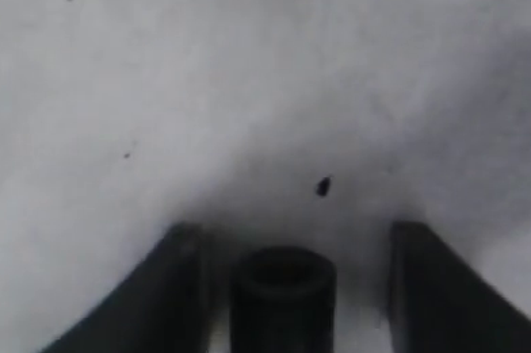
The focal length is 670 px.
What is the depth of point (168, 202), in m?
0.118
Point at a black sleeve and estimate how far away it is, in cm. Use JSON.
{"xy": [282, 334], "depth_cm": 10.5}
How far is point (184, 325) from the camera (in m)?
0.097
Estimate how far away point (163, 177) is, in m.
0.117
